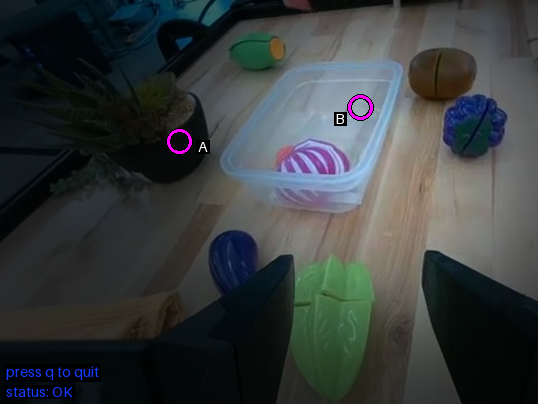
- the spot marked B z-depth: 402 millimeters.
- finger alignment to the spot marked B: Right 30 millimeters, up 21 millimeters.
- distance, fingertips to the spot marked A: 279 millimeters.
